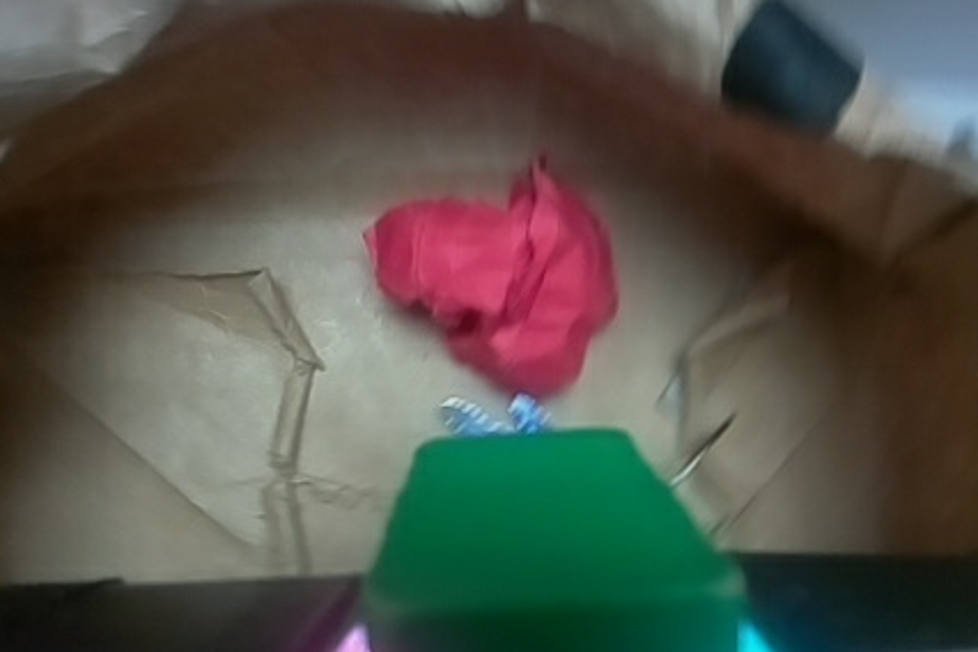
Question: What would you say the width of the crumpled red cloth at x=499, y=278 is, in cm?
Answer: 4.6 cm

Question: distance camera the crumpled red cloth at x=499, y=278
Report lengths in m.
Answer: 0.155 m

